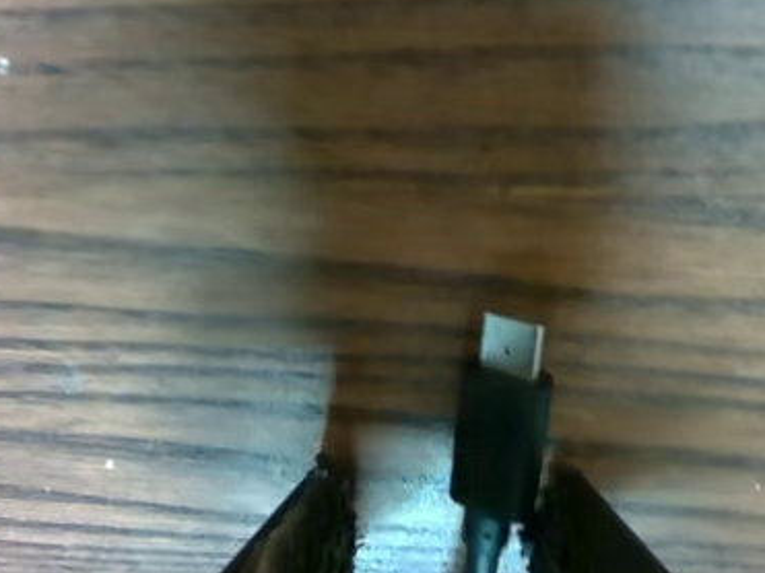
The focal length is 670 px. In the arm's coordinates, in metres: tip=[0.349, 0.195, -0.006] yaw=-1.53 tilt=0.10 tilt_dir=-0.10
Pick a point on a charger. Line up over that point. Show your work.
Charger: at (500, 433)
Where the gripper would land: (460, 499)
Error right in the image ≈ 0.006 m
Error up in the image ≈ 0.013 m
Image right, in the arm's axes = (cos(yaw), sin(yaw)) = (cos(-1.53), sin(-1.53)) = (0.041, -0.999)
Image up, in the arm's axes = (-sin(yaw), cos(yaw)) = (0.999, 0.041)
Move = error right × image right + error up × image up = 0.006 × (0.041, -0.999) + 0.013 × (0.999, 0.041) = (0.013, -0.005) m
Goal = tip + move = (0.349, 0.195) + (0.013, -0.005) = (0.362, 0.190) m
Length of the move = √(0.013² + (-0.005)²) = 0.014 m
Lined up already (within 0.02 m)? 0.014 < 0.02, so yes
